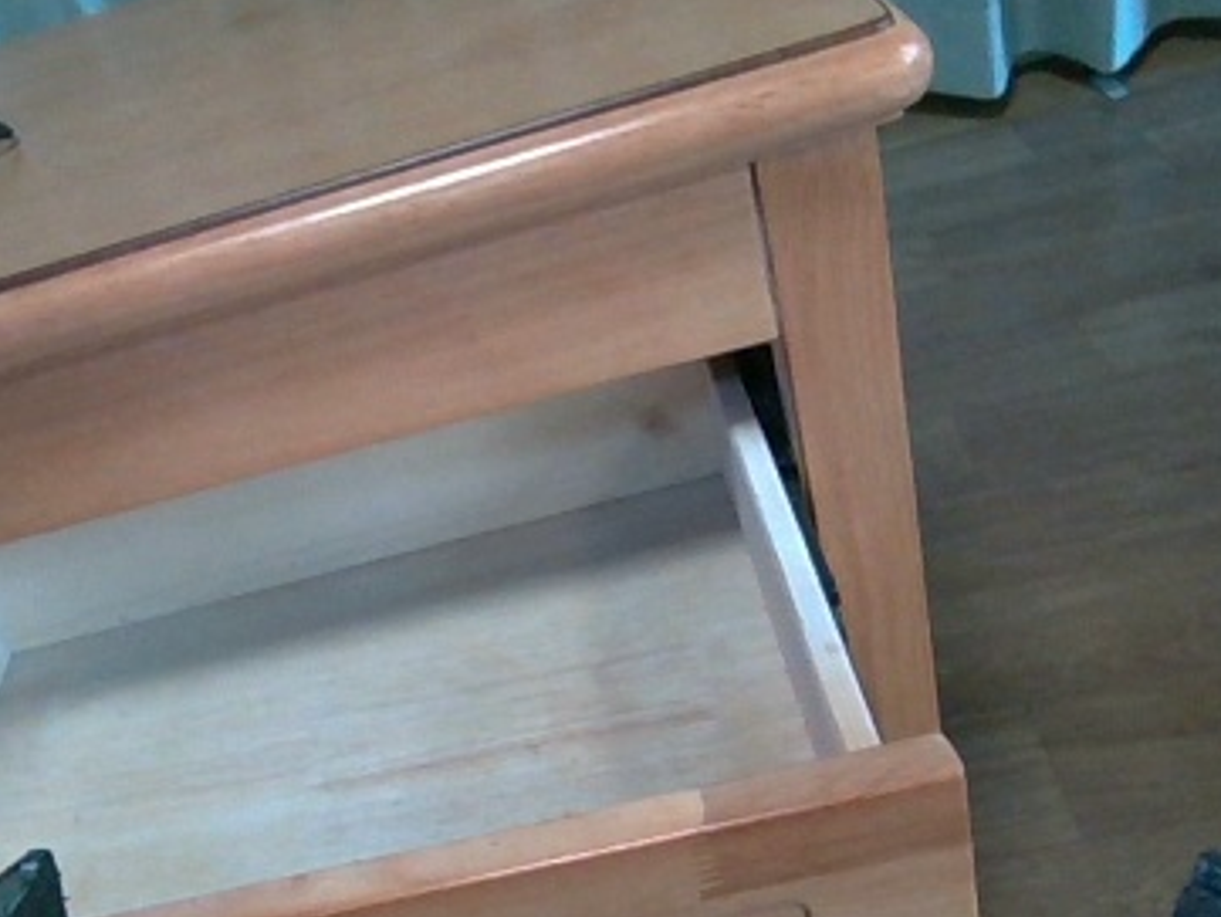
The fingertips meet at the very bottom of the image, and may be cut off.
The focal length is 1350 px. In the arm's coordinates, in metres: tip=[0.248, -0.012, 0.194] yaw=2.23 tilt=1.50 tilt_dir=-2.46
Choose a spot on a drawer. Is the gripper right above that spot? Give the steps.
Drawer: pixel (468, 800)
Spot straight below the gripper: below the image
Error right in the image ≈ -0.089 m
Error up in the image ≈ 0.271 m
Image right, in the arm's axes = (cos(yaw), sin(yaw)) = (cos(2.23), sin(2.23)) = (-0.612, 0.790)
Image up, in the arm's axes = (-sin(yaw), cos(yaw)) = (-0.790, -0.612)
Move = error right × image right + error up × image up = -0.089 × (-0.612, 0.790) + 0.271 × (-0.790, -0.612) = (-0.160, -0.236) m
Target = tip + move = (0.248, -0.012) + (-0.160, -0.236) = (0.088, -0.248) m
Distance to move = √((-0.160)² + (-0.236)²) = 0.285 m
Lined up (within 0.02 m)? 0.285 ≥ 0.02, so no
